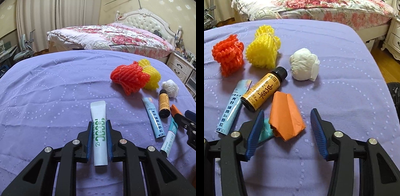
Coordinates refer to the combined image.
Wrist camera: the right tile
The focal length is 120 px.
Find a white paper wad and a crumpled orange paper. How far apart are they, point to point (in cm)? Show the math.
White paper wad: pixel (305, 67), depth ≈ 15.5 cm
Crumpled orange paper: pixel (287, 118), depth ≈ 11.8 cm
Difference in the image plane ≈ 6.0 cm
Depth difference = 15.5 - 11.8 = 3.7 cm
Total distance = sqrt(difference in the image plane^2 + depth difference^2) = sqrt(6.0^2 + 3.7^2) = 7.0 cm
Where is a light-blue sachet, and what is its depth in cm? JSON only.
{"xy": [232, 108], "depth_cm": 13.4}
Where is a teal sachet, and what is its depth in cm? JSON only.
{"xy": [266, 131], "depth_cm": 11.8}
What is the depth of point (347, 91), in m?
0.150
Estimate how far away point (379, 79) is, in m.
0.159
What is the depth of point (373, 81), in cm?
15.8
